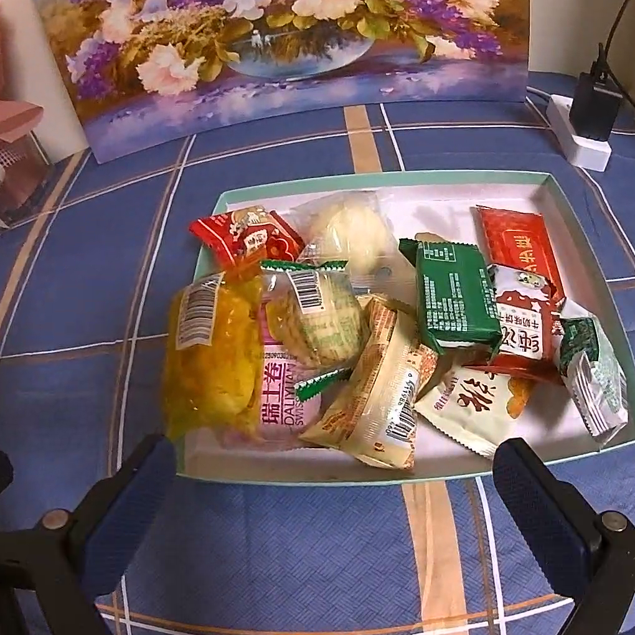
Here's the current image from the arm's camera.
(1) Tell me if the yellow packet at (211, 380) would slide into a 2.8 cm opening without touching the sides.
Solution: no
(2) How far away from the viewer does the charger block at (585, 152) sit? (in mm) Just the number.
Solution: 307
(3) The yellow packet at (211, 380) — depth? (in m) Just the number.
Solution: 0.182
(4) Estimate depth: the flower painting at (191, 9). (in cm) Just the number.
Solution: 30.0
